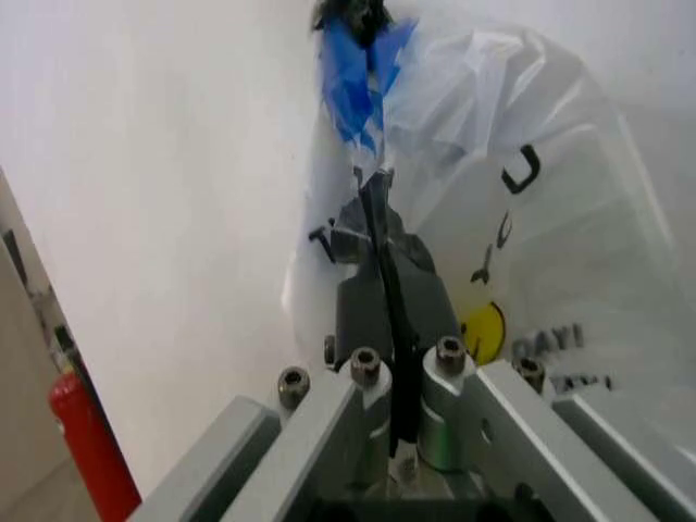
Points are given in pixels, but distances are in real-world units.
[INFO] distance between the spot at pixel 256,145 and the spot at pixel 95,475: 78 centimeters.
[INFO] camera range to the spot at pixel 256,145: 46 centimeters.
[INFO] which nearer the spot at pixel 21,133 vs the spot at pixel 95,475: The spot at pixel 21,133.
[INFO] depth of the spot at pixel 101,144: 59 centimeters.
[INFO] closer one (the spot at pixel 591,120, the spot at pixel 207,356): The spot at pixel 591,120.
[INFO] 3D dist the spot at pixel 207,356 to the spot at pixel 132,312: 18 centimeters.
